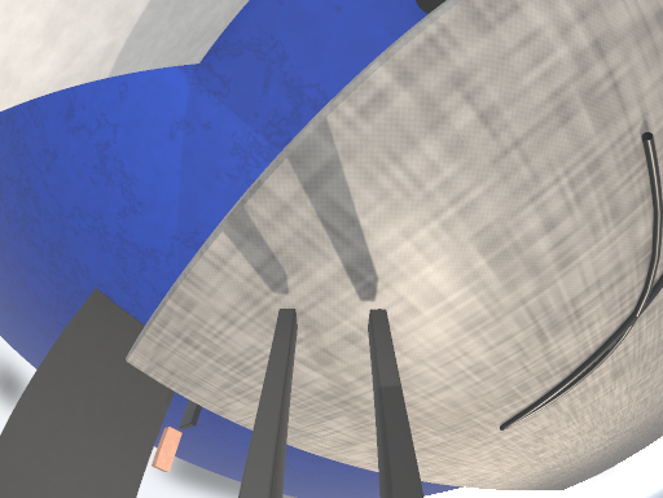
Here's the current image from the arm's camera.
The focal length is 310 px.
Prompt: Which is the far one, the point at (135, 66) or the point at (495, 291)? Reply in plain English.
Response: That's the point at (135, 66).

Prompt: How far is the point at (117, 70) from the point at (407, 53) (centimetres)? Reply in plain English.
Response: Best guess: 55.5 centimeters.

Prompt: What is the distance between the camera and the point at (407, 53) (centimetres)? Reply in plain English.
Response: Somewhere near 7.7 centimeters.

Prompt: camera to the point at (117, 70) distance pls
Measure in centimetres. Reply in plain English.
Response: Close to 37.4 centimeters.

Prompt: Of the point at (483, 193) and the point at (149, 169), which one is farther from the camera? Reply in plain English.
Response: It would be the point at (149, 169).

